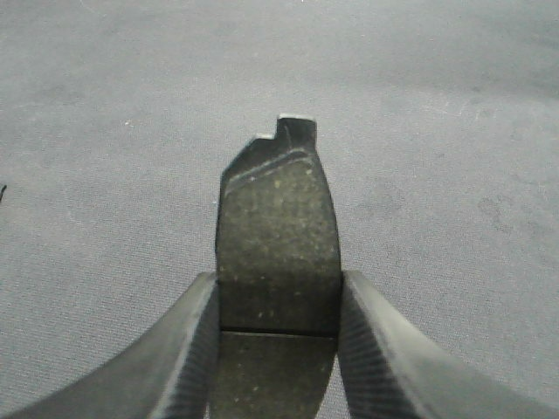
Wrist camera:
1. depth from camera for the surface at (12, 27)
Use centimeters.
72.5
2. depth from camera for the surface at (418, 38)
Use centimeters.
67.7
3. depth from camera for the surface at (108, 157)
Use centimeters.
49.1
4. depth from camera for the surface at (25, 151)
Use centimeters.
50.1
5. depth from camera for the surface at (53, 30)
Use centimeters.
71.5
